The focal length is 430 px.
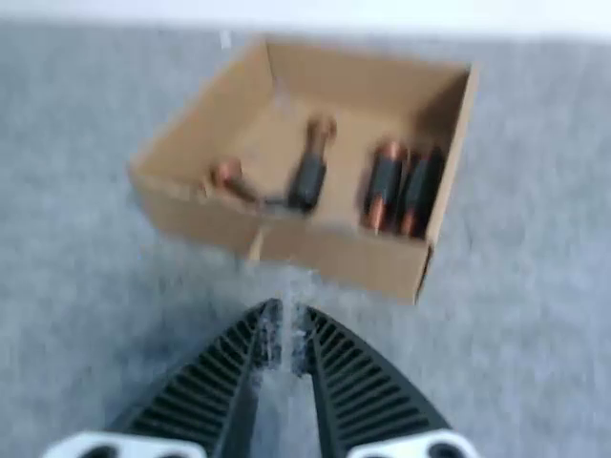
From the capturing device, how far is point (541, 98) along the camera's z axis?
0.33 metres

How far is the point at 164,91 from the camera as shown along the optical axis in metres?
0.35

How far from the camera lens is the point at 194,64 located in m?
0.38

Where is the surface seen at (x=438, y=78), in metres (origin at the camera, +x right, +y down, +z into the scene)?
(0.080, -0.098, 0.281)

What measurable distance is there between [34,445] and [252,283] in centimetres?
11.3

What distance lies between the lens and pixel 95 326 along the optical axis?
0.692 ft

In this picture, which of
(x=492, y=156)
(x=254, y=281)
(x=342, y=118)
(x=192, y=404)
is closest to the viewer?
(x=192, y=404)

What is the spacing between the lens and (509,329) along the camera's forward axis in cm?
20.3

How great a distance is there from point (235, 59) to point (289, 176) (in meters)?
0.09

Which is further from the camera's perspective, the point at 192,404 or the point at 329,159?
the point at 329,159

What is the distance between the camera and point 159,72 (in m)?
0.37

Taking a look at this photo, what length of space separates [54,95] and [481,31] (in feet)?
1.23

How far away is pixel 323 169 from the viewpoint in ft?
0.86

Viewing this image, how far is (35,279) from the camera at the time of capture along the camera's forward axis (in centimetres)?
23.1

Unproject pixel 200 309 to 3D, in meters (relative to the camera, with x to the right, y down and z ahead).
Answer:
(-0.058, 0.040, 0.215)

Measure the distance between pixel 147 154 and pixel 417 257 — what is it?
0.15 metres

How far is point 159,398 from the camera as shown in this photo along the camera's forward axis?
0.278 ft

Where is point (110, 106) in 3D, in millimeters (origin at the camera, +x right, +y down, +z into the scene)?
(-161, -96, 338)

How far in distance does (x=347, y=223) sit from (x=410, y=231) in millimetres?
37

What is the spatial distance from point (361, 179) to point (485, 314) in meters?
0.11

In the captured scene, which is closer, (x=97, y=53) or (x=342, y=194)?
(x=342, y=194)

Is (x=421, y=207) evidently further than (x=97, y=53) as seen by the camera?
No

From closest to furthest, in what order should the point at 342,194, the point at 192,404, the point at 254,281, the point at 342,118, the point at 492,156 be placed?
the point at 192,404, the point at 254,281, the point at 342,194, the point at 492,156, the point at 342,118
